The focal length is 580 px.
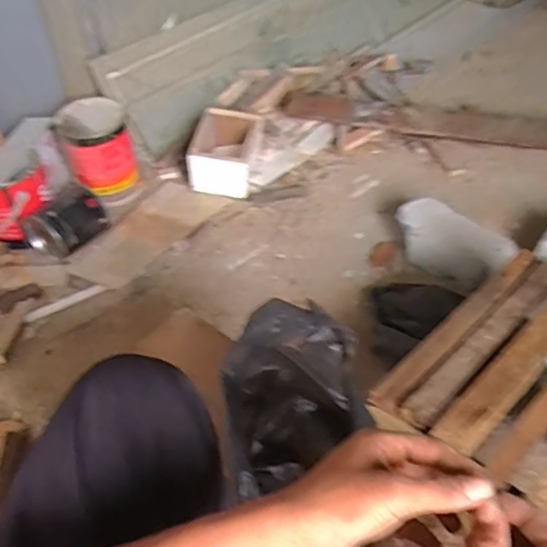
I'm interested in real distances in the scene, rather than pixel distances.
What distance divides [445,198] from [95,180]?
754 millimetres

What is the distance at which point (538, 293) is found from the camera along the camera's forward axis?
0.84 metres

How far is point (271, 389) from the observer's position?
2.082 ft

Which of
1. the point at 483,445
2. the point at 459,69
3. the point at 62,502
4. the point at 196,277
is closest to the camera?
the point at 62,502

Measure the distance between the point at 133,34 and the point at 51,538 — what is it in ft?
4.40

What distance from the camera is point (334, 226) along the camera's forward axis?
3.955ft

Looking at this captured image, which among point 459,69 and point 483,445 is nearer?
point 483,445

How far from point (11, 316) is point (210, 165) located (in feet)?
1.65

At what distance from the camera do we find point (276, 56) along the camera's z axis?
5.267 feet

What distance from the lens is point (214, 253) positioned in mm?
1164

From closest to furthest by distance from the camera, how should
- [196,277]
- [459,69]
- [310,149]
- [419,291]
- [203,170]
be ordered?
1. [419,291]
2. [196,277]
3. [203,170]
4. [310,149]
5. [459,69]

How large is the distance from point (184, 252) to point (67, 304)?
24.5 cm

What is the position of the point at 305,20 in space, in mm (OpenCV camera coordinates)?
(90, -704, 1658)

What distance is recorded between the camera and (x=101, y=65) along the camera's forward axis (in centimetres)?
134.7

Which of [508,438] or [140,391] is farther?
[508,438]

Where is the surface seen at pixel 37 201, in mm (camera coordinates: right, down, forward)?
(-461, -140, 1139)

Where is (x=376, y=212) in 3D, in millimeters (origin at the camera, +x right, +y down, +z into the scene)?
(216, -126, 1235)

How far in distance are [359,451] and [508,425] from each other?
401 mm

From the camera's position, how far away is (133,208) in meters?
1.28

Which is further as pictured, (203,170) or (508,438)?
(203,170)

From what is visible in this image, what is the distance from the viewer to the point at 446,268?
1.07 meters

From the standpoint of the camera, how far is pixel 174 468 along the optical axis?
0.42 meters

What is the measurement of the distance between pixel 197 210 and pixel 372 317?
47.7cm
